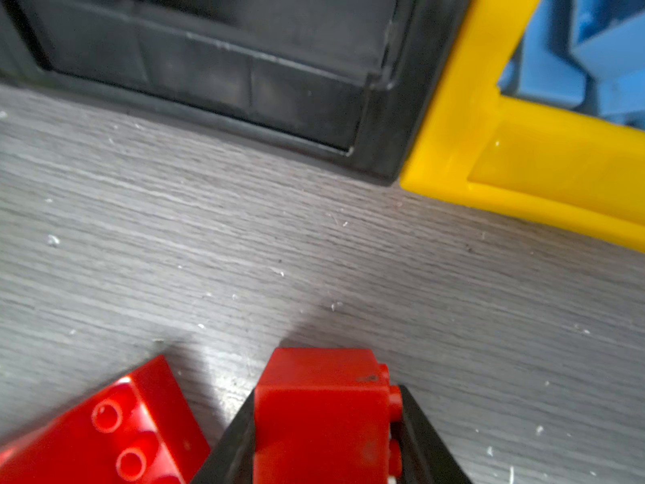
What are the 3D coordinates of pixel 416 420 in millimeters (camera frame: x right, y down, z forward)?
(26, 46, 73)

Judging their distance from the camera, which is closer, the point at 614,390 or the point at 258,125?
the point at 258,125

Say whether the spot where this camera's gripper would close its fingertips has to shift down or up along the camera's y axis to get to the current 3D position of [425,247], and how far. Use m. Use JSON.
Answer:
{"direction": "up", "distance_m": 0.049}

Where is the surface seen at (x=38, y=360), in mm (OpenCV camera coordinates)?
(-114, 45, 114)

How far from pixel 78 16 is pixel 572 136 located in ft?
0.390

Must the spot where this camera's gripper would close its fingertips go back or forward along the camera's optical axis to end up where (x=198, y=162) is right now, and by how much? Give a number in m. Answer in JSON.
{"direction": "forward", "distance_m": 0.018}

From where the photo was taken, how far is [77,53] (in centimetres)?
7.4

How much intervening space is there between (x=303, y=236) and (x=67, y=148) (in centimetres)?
10.3

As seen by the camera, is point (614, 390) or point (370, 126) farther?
point (614, 390)

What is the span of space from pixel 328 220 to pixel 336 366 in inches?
1.98

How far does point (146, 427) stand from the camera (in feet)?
0.311

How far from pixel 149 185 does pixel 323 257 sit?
0.249 feet

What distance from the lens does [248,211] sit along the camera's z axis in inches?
4.36

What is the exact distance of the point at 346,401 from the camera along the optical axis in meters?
0.074

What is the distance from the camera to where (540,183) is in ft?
0.221

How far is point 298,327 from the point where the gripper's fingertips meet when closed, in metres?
0.028

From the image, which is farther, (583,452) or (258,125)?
(583,452)

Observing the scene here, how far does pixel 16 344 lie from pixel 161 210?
7.7 centimetres

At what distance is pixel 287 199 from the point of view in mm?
110

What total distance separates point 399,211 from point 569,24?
0.066 metres

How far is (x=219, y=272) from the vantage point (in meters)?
0.111

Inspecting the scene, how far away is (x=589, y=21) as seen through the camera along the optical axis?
0.206 feet

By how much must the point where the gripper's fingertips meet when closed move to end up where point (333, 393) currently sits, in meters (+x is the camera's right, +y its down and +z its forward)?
(-0.002, -0.012, -0.020)

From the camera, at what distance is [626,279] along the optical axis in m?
0.101

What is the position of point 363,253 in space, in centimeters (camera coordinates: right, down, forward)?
(1.7, 0.4, 10.7)
